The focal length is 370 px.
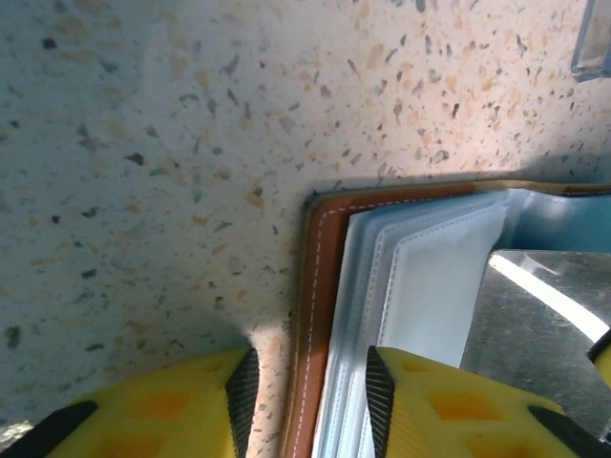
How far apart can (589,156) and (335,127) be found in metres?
0.128

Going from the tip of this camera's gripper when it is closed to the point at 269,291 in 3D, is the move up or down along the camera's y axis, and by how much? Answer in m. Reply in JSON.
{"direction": "up", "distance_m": 0.020}

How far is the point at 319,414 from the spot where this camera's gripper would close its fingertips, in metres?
0.020

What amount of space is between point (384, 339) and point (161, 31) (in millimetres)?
82

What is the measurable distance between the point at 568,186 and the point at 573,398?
3.09 inches

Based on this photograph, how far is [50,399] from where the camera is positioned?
0.068 m

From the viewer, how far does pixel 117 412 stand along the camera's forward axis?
0.060 metres

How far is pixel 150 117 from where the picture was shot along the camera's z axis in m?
0.058

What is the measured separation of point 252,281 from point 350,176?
0.106ft

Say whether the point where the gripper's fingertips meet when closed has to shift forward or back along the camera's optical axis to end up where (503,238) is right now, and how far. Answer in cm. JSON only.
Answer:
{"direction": "forward", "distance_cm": 3.1}

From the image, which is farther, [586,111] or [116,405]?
[586,111]

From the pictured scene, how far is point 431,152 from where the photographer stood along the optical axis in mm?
96

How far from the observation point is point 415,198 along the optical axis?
95 millimetres

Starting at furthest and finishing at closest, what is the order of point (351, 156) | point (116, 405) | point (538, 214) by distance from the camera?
point (538, 214)
point (351, 156)
point (116, 405)

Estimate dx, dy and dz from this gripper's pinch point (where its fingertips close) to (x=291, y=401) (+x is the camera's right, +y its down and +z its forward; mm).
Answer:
(-5, 13, 9)

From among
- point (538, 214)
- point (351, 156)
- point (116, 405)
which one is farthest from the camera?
point (538, 214)

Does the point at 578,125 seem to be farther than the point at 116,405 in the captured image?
Yes

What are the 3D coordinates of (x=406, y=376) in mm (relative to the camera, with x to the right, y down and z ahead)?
(20, 29, 72)

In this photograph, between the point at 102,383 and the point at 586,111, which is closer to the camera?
the point at 102,383

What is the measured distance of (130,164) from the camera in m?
0.059

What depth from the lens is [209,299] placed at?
0.078 meters

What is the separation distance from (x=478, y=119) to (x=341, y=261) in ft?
0.184

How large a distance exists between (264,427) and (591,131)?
0.511 ft

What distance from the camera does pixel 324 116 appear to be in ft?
0.245

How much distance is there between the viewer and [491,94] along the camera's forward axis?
99mm

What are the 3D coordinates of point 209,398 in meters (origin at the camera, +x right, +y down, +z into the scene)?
(-0.017, 0.029, 0.064)

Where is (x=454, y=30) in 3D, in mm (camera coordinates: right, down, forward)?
(34, -45, 83)
